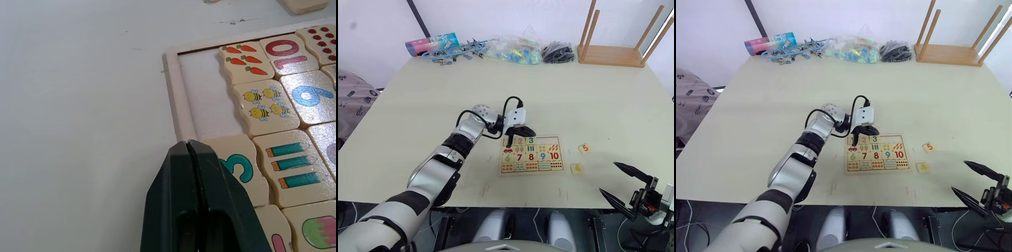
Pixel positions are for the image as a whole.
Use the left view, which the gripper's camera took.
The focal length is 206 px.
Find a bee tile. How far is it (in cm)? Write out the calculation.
Location: (265, 104)
Edges: (240, 114), (289, 99)
Size in the image = √((289 - 240)² + (114 - 99)²) = 51 px
Actual size ≈ 3.0 cm
Depth = focal length · actual size / size in the image = 206 · 3.0 / 51 = 12.1 cm
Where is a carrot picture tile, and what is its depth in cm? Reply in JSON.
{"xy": [244, 60], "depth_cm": 13.8}
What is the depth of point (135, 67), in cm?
15.5
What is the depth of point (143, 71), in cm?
15.2
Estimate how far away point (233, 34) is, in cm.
16.0
